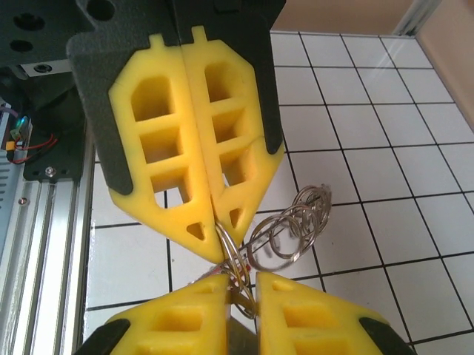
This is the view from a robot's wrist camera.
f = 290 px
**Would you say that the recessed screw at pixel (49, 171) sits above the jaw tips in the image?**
Yes.

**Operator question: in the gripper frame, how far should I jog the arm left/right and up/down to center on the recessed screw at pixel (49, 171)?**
Left: 256 millimeters, down: 92 millimeters.

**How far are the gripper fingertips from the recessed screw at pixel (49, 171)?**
396 millimeters.

